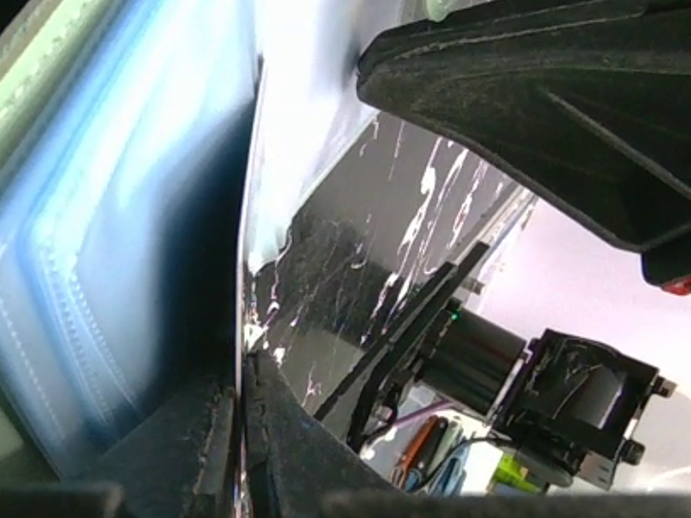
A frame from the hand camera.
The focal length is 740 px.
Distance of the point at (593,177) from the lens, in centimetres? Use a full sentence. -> The estimated depth of the point at (593,177) from the camera is 18.9 centimetres.
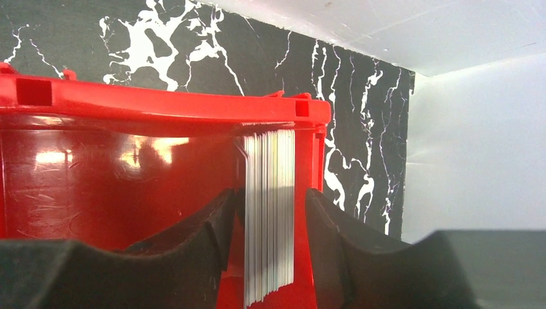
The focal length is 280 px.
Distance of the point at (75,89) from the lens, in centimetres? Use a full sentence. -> The estimated depth of the point at (75,89) from the camera is 8.5 centimetres.
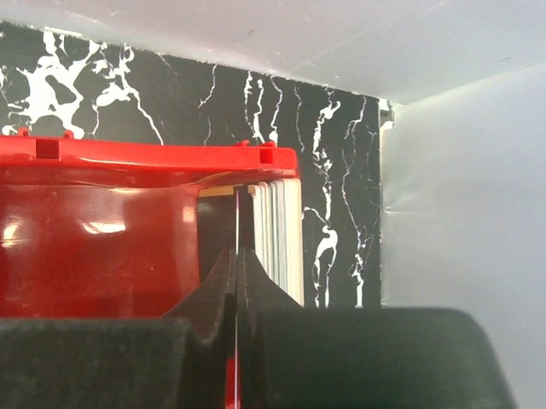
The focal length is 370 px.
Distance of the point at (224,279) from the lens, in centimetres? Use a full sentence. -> The estimated depth of the point at (224,279) from the camera is 10.5 centimetres.
